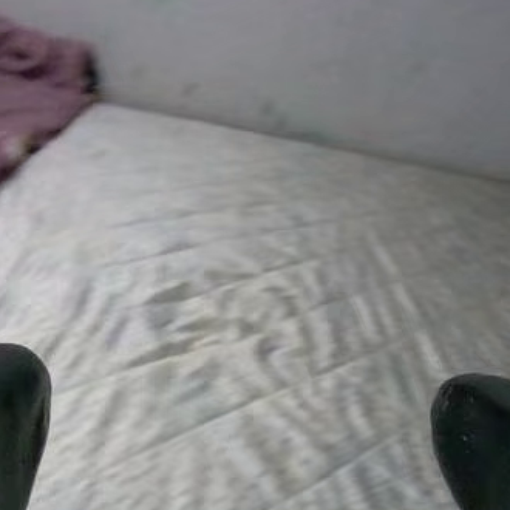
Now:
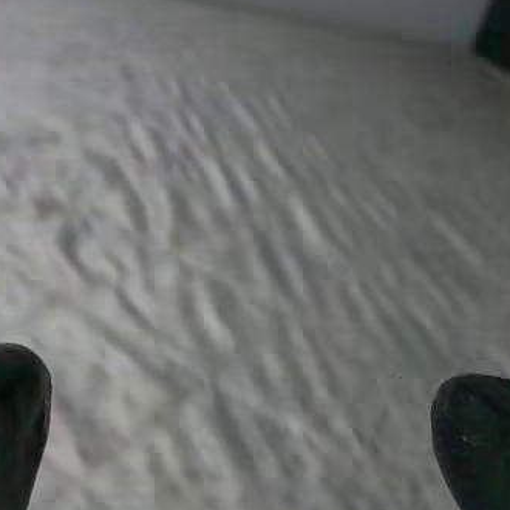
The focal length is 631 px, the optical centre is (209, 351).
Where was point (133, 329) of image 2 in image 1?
[306, 418]
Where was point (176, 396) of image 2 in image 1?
[334, 464]
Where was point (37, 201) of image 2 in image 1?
[241, 323]
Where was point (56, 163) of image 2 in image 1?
[251, 294]
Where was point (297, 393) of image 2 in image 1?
[413, 472]
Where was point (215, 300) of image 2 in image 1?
[360, 404]
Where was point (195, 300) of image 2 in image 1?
[347, 403]
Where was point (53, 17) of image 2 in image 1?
[241, 171]
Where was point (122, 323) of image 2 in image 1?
[299, 413]
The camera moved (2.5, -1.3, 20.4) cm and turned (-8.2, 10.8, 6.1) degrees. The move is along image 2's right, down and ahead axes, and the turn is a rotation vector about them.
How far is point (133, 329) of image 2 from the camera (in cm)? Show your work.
In image 1: (306, 418)
Lens distortion: small
Without the rotation = (306, 418) rotated by (8.2, -10.8, -6.1) degrees = (188, 323)
Disparity in x = 188 - 133 = 55 px
Pixels from centre = 188 - 209 = -21 px
Depth = (focal length * move right - pixels from centre * move ahead) / disparity = (631 * 2.5 - (-21) * 20.4) / 55 = (1577.5 - (-428.4)) / 55 = 2005.9 / 55 = 36.5 cm
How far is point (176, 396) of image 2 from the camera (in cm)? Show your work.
In image 1: (334, 464)
Lens distortion: small
Without the rotation = (334, 464) rotated by (8.2, -10.8, -6.1) degrees = (219, 364)
Disparity in x = 219 - 176 = 43 px
Pixels from centre = 219 - 209 = 10 px
Depth = (focal length * move right - pixels from centre * move ahead) / disparity = (631 * 2.5 - 10 * 20.4) / 43 = (1577.5 - 204) / 43 = 1373.5 / 43 = 31.9 cm
